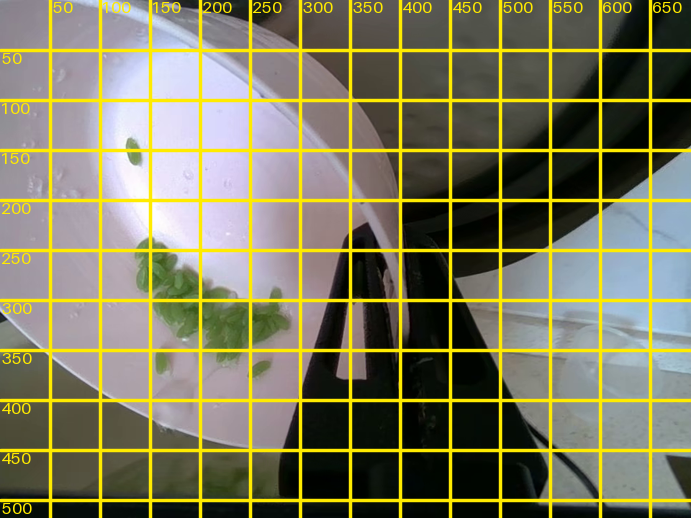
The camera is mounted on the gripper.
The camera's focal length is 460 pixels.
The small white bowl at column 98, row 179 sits 6.5 inches from the camera.
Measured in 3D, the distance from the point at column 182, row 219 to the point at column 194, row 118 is 1.6 inches.
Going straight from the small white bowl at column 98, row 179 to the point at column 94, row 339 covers 2.3 inches.
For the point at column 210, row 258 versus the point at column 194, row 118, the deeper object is the point at column 210, row 258.
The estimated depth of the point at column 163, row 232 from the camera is 7.0 inches.
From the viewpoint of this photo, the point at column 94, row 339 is 6.7 inches away.
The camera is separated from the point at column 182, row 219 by 6.9 inches.
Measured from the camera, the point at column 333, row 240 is 6.4 inches away.
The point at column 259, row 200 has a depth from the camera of 6.3 inches.
